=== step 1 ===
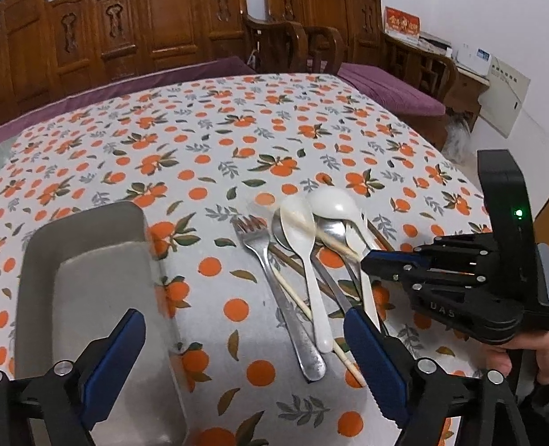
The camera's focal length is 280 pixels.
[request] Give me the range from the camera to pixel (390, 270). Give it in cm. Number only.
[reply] 21.0
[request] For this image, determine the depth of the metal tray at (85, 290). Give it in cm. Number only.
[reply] 20.3
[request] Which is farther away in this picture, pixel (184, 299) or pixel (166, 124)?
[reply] pixel (166, 124)
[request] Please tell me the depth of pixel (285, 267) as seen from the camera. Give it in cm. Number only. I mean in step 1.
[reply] 24.9
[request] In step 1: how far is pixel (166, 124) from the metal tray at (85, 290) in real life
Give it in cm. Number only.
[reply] 31.5
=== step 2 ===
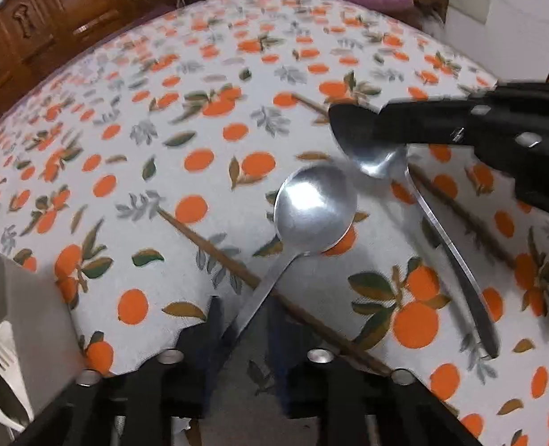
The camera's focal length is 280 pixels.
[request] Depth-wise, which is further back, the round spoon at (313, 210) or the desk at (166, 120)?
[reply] desk
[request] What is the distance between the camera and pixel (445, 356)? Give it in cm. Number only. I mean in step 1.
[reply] 19.5
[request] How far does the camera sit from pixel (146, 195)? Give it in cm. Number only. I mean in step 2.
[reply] 16.9
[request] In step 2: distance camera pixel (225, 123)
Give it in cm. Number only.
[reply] 19.7
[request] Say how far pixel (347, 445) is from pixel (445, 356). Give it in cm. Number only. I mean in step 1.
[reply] 12.1
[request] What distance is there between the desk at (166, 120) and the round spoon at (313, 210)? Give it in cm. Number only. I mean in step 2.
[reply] 15.2
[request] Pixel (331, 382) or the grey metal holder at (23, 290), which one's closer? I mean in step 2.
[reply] pixel (331, 382)
